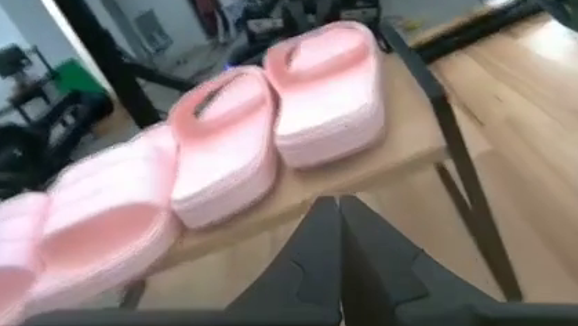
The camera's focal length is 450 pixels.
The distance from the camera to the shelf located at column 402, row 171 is 28 centimeters.
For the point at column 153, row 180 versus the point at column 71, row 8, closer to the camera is the point at column 153, row 180.
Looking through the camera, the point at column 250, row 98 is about 40 centimeters away.
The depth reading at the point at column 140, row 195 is 31 centimeters.
